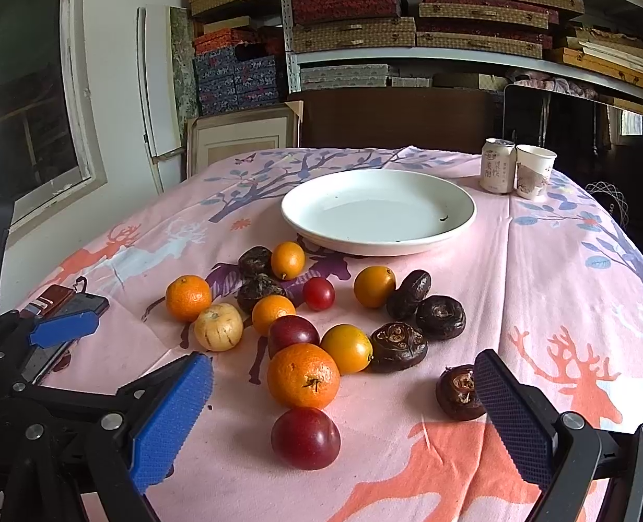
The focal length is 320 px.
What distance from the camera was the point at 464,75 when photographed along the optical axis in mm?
1103

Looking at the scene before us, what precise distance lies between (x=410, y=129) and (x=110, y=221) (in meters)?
1.375

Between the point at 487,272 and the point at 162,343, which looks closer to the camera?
the point at 162,343

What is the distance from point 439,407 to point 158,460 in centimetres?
17.8

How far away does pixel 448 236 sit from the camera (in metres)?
0.315

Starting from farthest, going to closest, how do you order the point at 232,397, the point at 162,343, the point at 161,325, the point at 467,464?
the point at 161,325, the point at 162,343, the point at 232,397, the point at 467,464

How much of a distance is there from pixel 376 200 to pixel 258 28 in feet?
5.675

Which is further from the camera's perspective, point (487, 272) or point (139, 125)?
point (139, 125)

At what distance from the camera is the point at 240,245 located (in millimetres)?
409

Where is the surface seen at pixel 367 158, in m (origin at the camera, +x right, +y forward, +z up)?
(0.100, 0.677, 0.225)

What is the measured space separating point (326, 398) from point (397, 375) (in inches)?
2.48

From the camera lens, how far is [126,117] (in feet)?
3.946

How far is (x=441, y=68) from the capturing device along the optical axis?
118.6 centimetres

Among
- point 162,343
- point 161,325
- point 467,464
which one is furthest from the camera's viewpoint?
point 161,325

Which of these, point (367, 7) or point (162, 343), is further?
point (367, 7)

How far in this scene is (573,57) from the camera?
75.4cm

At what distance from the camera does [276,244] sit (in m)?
0.402

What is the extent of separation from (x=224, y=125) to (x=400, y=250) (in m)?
1.412

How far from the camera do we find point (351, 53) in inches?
45.20

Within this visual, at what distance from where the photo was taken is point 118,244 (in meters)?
0.446

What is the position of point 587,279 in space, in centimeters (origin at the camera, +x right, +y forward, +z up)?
(28.6, 26.1, -1.9)

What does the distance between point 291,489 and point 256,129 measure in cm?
146.9

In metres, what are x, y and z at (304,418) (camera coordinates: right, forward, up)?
(-0.010, 0.161, -0.085)
